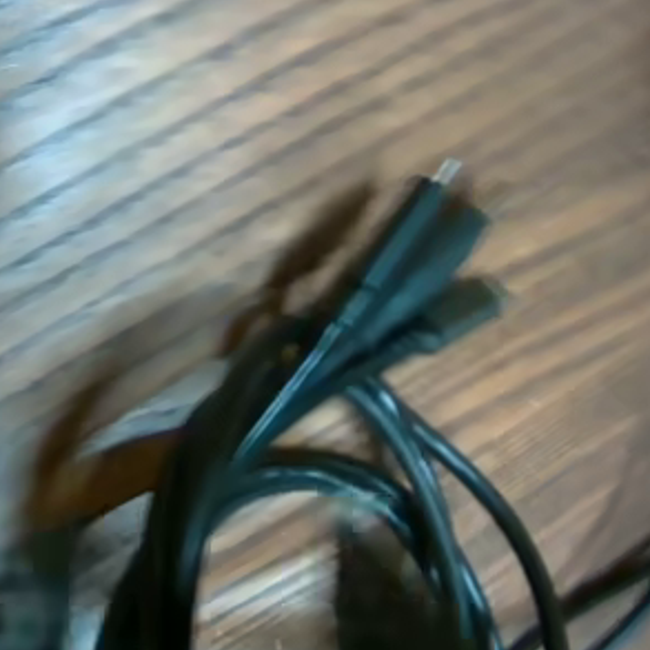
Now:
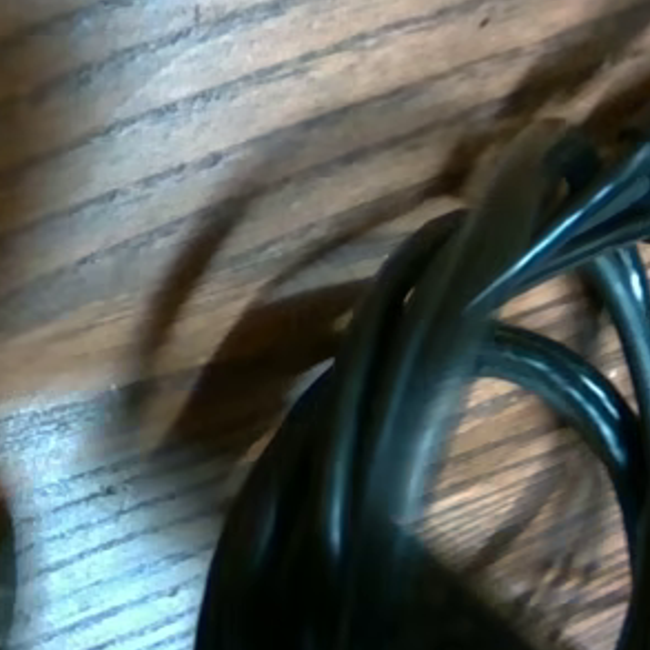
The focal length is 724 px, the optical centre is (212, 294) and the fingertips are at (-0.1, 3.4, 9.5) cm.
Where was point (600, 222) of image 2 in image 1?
[325, 375]
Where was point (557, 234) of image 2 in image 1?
[285, 396]
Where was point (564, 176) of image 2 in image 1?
[296, 345]
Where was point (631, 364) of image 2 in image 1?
[400, 461]
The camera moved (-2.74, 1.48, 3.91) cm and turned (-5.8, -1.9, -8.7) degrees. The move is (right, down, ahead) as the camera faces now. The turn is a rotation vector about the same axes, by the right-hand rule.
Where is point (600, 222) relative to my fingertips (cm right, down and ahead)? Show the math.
Match in image 1: (325, 375)
Lens distortion: small
Corrected for the turn = (325, 375) rotated by (5.8, 1.9, 8.7) degrees = (341, 320)
Disparity in x = 341 - 600 = -259 px
Pixels from centre = 341 - 212 = 129 px
Depth = (focal length * move right - pixels from centre * move ahead) / disparity = (724 * (-2.74) - 129 * 3.91) / (-259) = (-1983.76 - 504.39) / (-259) = -2488.15 / (-259) = 9.6 cm
Right of the camera = (x - centre x) * depth / focal length = (600 - 212) * 9.6 / 724 = 5.1 cm
Down from the camera = (y - centre y) * depth / focal length = (222 - 294) * 9.6 / 724 = -1.0 cm
From the fingertips = (right, down, depth) - fingertips = (5.1, -1.0, 9.6) - (-0.1, 3.4, 9.5) = (5.2, -4.4, 0.1) cm
Between the fingers? no
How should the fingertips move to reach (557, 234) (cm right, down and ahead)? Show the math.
Match in image 1: (285, 396)
Lens distortion: small
Corrected for the turn = (285, 396) rotated by (5.8, 1.9, 8.7) degrees = (298, 334)
Disparity in x = 298 - 557 = -259 px
Pixels from centre = 298 - 212 = 86 px
Depth = (focal length * move right - pixels from centre * move ahead) / disparity = (724 * (-2.74) - 86 * 3.91) / (-259) = (-1983.76 - 336.26) / (-259) = -2320.02 / (-259) = 9.0 cm
Right of the camera = (x - centre x) * depth / focal length = (557 - 212) * 9.0 / 724 = 4.3 cm
Down from the camera = (y - centre y) * depth / focal length = (234 - 294) * 9.0 / 724 = -0.7 cm
From the fingertips = (right, down, depth) - fingertips = (4.3, -0.7, 9.0) - (-0.1, 3.4, 9.5) = (4.4, -4.1, -0.5) cm
Between the fingers? no
